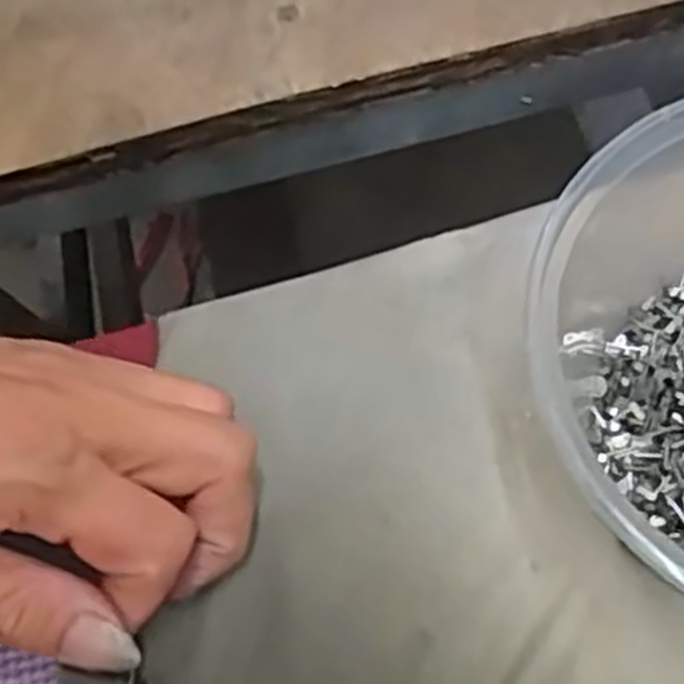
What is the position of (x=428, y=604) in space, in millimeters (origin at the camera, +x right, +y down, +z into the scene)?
(24, 71, 251)

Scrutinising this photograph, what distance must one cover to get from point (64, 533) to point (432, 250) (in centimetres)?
15.2

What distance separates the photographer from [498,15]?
0.307 m

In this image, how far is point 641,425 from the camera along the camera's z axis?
25.4 cm

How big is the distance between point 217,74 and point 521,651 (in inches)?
7.96

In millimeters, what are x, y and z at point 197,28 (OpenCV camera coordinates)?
(-47, -104, 324)

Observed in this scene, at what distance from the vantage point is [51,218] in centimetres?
37.2

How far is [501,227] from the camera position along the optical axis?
313 millimetres

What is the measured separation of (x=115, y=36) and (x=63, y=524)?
0.179 meters

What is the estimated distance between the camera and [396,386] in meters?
0.278

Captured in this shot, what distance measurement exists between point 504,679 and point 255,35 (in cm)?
21.8

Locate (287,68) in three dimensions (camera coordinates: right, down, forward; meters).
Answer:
(-0.016, -0.088, 0.310)

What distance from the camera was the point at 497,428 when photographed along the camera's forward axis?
265 millimetres

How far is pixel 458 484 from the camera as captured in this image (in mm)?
262

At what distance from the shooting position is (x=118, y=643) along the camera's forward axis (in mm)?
226

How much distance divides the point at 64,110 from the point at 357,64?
3.71 inches

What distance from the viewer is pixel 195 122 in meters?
0.309
